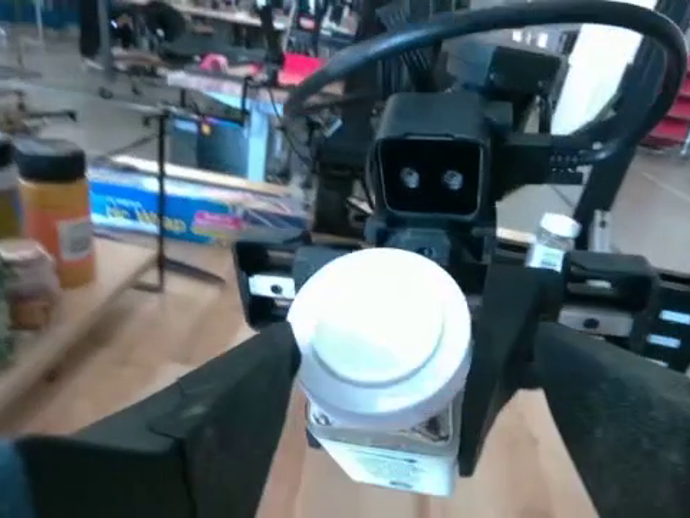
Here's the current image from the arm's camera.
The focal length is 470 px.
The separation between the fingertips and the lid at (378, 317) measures 1.1 cm.
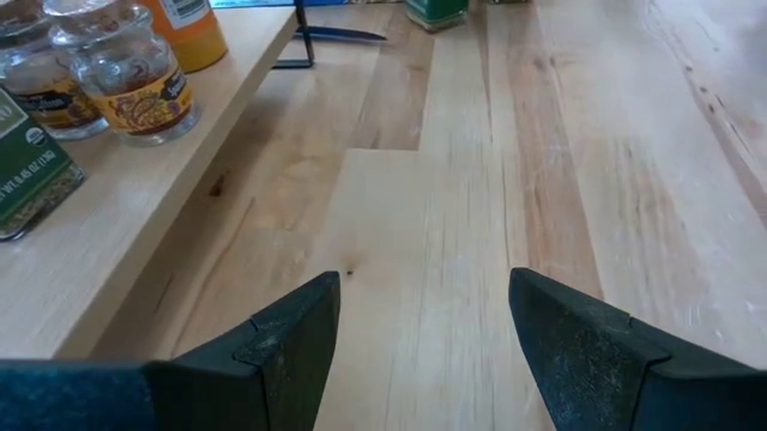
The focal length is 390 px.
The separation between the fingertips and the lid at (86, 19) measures 16.0 cm.
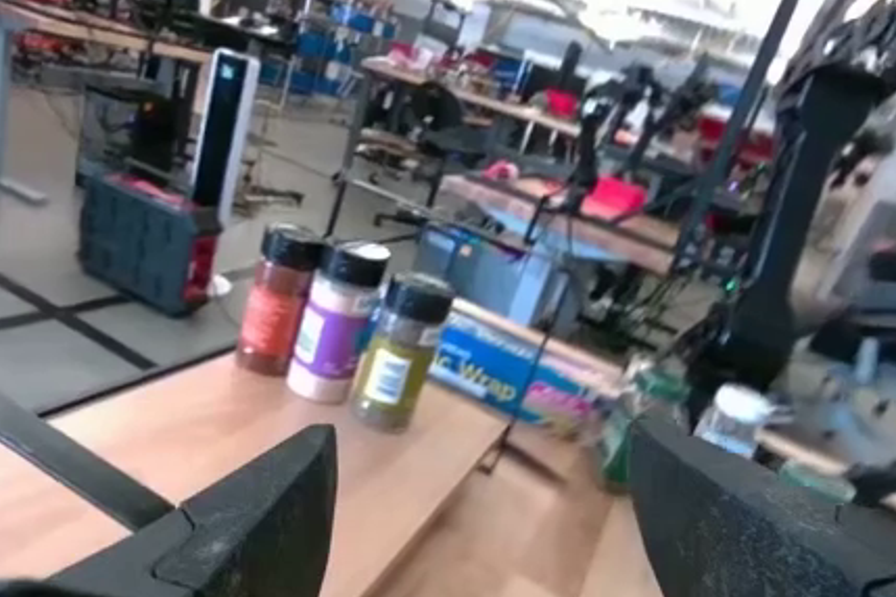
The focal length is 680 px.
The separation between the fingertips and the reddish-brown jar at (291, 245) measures 36.6 cm.
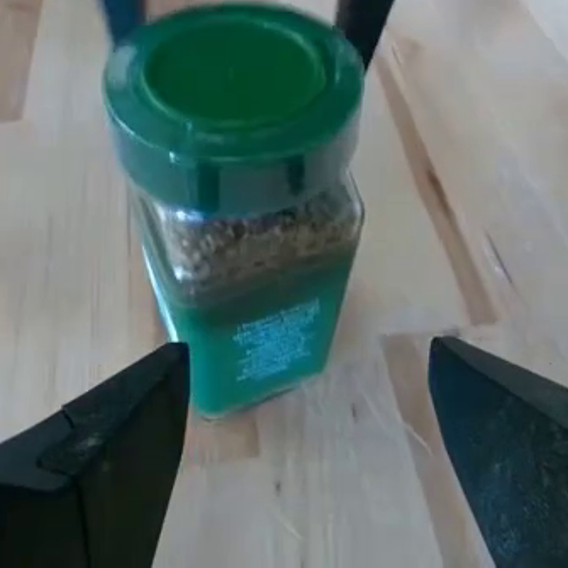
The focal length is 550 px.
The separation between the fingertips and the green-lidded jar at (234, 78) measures 5.5 cm.
